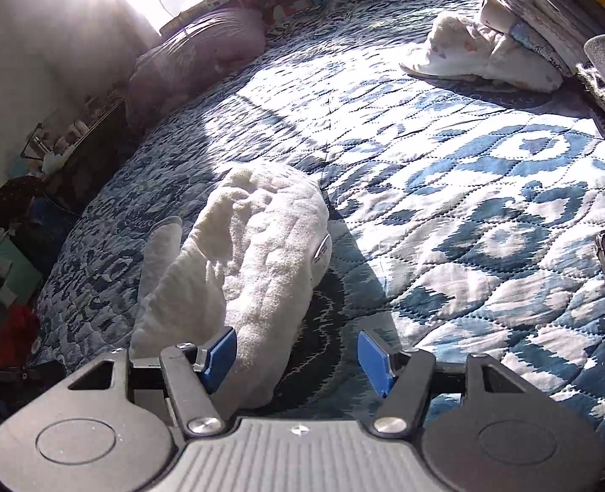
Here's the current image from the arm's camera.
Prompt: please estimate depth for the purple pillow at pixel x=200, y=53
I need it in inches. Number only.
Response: 42.8

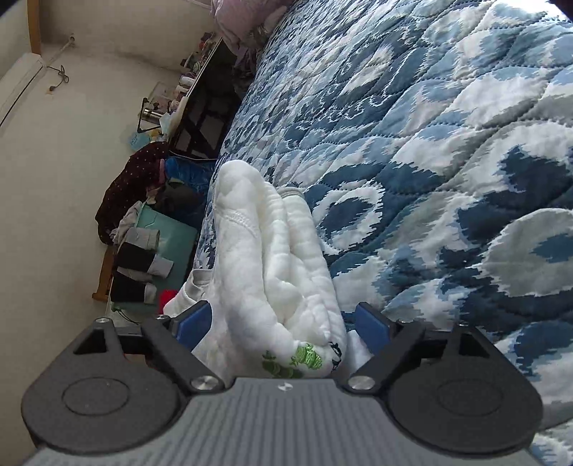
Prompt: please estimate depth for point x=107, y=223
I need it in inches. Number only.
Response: 46.5

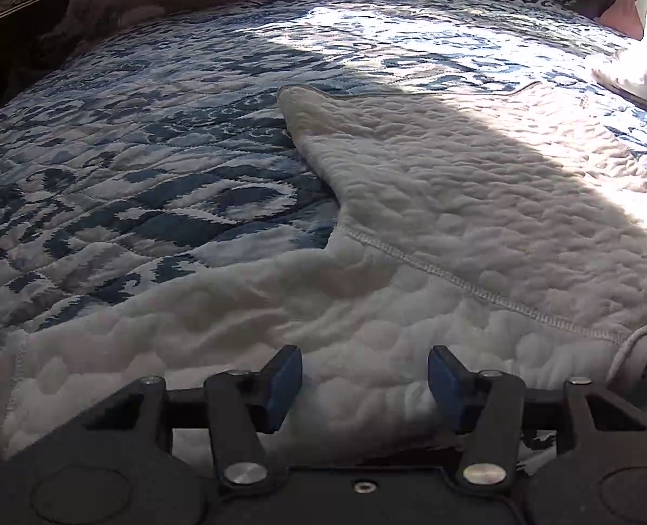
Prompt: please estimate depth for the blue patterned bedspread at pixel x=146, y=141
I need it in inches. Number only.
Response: 13.9

